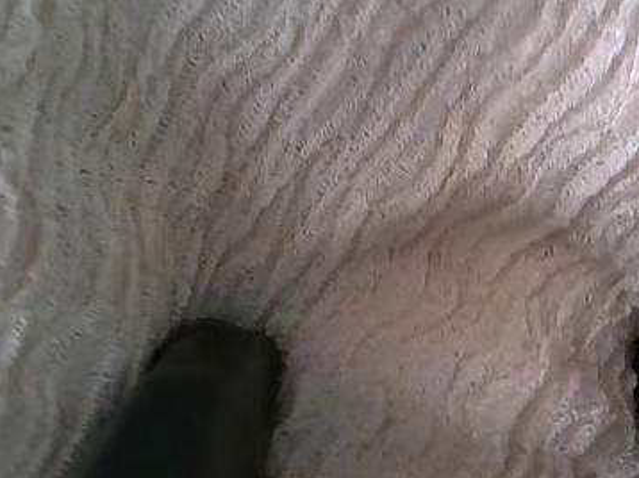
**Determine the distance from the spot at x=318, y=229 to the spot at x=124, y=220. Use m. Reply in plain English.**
About 0.022 m apart.

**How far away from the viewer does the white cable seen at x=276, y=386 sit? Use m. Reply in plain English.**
This image doesn't seem to have a white cable in it.

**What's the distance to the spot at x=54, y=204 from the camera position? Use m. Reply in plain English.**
0.072 m or so.

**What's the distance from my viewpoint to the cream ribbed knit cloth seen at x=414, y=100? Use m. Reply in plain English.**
About 0.080 m from the camera.

